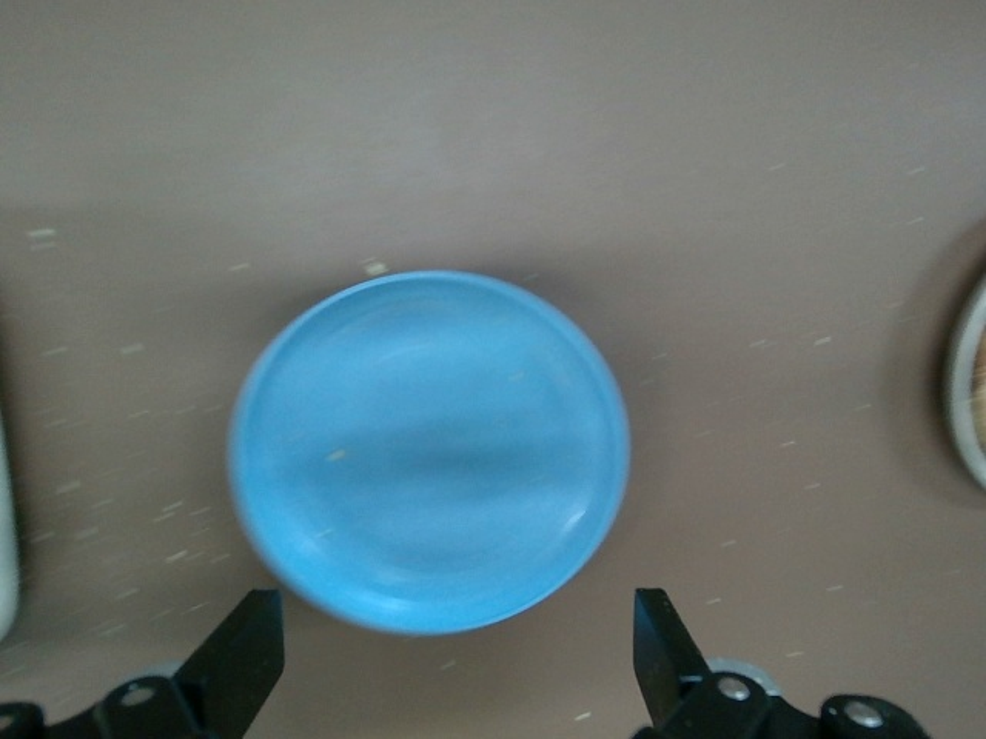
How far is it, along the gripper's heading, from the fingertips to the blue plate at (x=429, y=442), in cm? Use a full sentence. The remaining forward travel before the fingers are even with the blue plate at (x=429, y=442) is 16.1 cm.
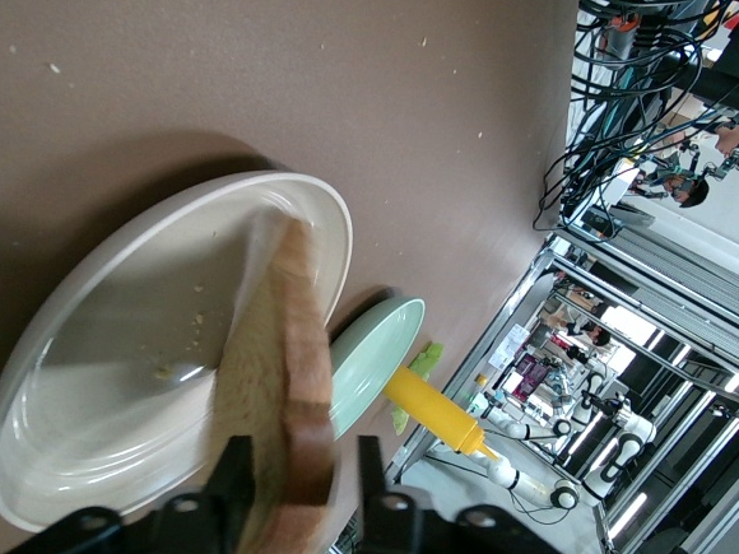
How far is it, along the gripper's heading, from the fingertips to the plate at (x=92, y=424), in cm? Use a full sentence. The remaining forward travel before the fingers are even with the plate at (x=92, y=424) is 5.6 cm.
